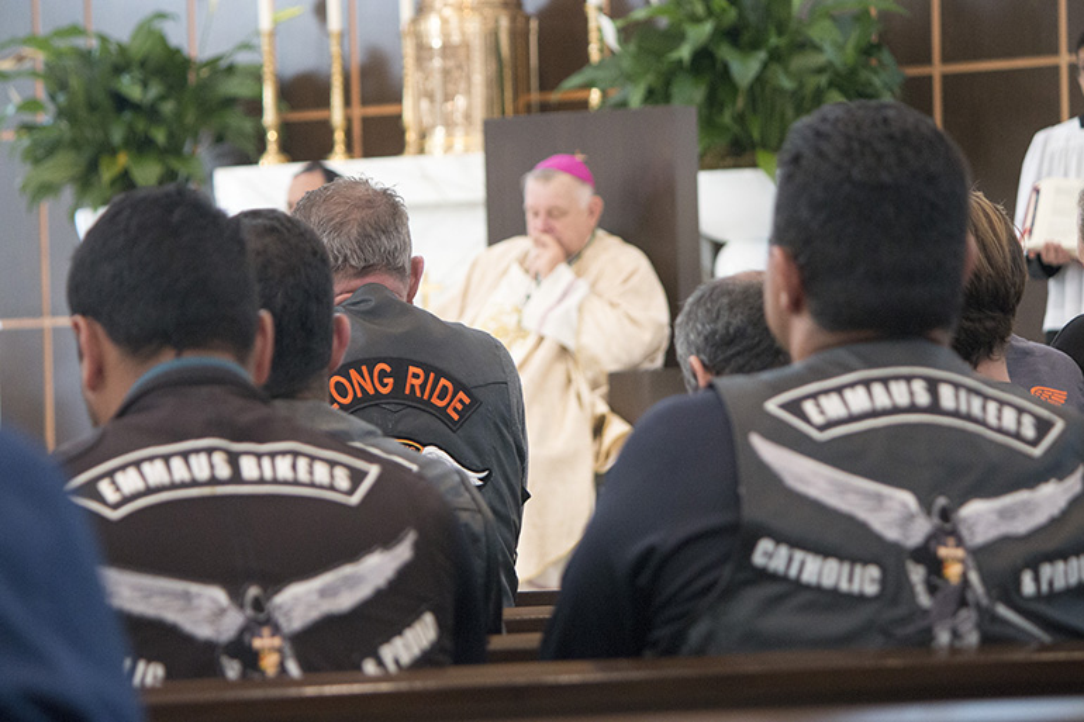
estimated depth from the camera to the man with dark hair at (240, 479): 246.8 cm
